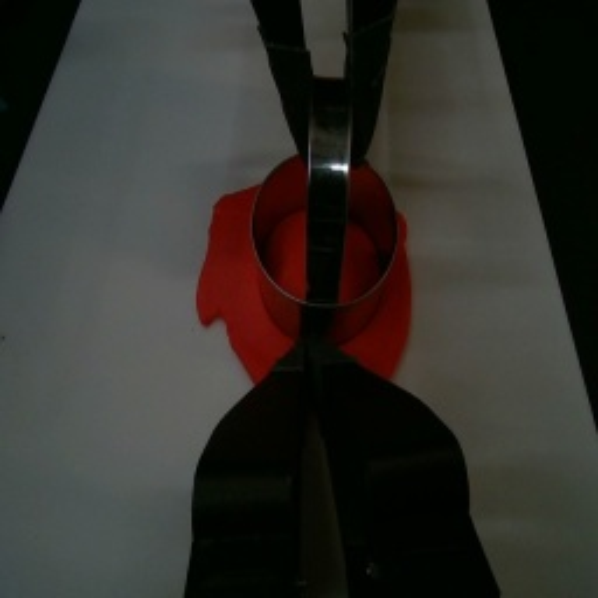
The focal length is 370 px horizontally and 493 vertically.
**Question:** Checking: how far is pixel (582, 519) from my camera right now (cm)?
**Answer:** 13.7

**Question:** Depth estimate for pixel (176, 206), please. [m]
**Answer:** 0.186

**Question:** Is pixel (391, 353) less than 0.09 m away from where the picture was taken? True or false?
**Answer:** false

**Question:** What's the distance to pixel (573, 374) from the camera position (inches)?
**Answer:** 6.1

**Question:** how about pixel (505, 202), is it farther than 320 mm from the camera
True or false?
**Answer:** false

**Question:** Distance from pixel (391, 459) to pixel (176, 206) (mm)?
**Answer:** 153

